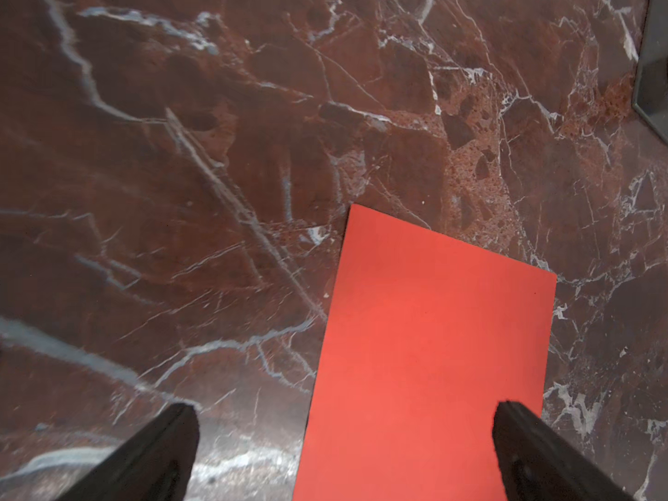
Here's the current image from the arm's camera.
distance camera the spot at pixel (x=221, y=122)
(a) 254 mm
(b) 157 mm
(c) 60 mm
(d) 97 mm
b

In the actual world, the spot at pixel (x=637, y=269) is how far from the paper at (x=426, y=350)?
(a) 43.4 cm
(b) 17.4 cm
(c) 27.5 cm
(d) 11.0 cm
c

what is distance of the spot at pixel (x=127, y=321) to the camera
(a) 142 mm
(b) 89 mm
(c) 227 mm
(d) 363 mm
a

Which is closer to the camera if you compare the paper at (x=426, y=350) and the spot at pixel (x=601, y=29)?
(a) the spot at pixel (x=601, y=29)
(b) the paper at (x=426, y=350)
b

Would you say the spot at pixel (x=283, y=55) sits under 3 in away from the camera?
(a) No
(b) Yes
a

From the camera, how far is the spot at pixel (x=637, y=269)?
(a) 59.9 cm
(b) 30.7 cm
b

